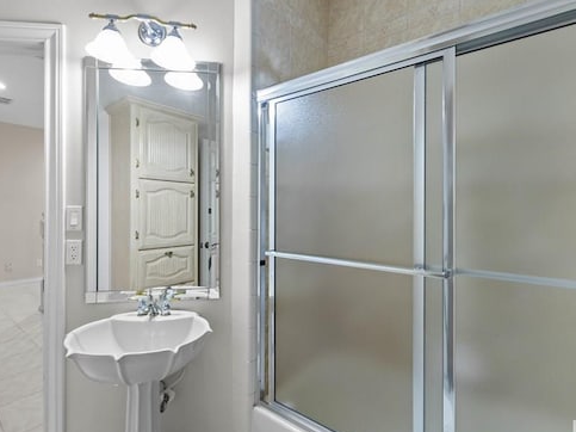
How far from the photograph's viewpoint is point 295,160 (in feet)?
5.27

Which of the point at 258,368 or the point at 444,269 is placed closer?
the point at 444,269

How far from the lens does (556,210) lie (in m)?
1.02

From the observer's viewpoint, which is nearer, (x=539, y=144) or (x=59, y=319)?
(x=539, y=144)

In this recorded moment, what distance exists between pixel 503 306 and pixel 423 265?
25cm

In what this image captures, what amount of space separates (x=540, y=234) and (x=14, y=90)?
4874 mm

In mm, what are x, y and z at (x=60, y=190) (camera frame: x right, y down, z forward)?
(-1002, -114, 1590)

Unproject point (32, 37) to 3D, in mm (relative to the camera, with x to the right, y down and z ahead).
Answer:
(-1111, -776, 1554)

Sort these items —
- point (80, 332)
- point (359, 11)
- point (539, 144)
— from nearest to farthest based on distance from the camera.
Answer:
point (539, 144)
point (80, 332)
point (359, 11)

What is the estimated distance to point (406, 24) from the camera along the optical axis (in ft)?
6.46

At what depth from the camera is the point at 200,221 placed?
1.76m

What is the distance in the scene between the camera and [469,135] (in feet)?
3.78

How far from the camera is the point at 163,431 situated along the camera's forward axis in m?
1.74

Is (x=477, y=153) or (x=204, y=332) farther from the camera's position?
(x=204, y=332)

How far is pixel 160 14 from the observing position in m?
1.66

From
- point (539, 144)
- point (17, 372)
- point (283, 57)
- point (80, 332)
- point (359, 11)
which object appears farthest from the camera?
point (17, 372)

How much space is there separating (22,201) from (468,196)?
640cm

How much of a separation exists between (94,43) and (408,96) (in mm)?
1301

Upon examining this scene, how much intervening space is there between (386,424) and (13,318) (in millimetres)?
4368

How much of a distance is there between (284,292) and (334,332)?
0.30m

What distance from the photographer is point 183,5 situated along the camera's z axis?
1.68 meters

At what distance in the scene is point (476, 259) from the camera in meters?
1.14

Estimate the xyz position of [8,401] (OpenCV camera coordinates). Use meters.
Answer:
(-1.84, 1.22, 2.40)
